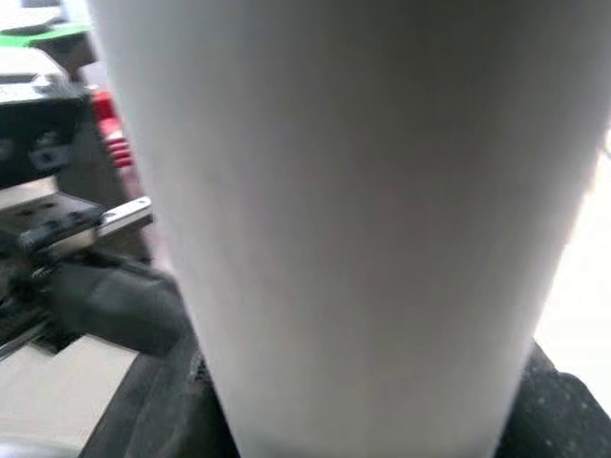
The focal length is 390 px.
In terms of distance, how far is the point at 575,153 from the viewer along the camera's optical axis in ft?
0.135

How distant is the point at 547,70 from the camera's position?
0.116 feet

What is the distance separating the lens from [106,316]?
0.129 metres

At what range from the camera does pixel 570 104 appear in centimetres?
3.8

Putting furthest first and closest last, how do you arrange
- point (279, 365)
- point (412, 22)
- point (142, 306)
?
point (142, 306) > point (279, 365) > point (412, 22)

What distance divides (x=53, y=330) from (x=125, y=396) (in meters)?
0.092

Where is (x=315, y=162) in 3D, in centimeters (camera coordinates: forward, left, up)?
(3.8, -0.1, 0.6)

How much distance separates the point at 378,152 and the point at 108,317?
0.405 ft

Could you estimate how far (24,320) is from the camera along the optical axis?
0.437ft

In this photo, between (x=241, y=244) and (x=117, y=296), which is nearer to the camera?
(x=241, y=244)

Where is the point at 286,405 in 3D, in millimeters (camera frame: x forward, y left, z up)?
(59, 4, -27)

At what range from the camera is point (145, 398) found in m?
0.066

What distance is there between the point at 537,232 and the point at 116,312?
126mm

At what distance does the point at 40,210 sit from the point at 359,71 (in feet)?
0.468

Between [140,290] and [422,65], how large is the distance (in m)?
0.125

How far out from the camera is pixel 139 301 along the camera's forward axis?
130 millimetres

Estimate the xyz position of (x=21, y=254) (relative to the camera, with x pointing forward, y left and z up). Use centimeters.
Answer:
(12.5, 9.4, -0.8)

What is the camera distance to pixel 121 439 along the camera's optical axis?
62 mm

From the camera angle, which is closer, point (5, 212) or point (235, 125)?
point (235, 125)

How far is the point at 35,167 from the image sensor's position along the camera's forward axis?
14.1 cm

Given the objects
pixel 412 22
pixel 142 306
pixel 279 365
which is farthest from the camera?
pixel 142 306

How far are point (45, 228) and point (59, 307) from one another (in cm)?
2.7
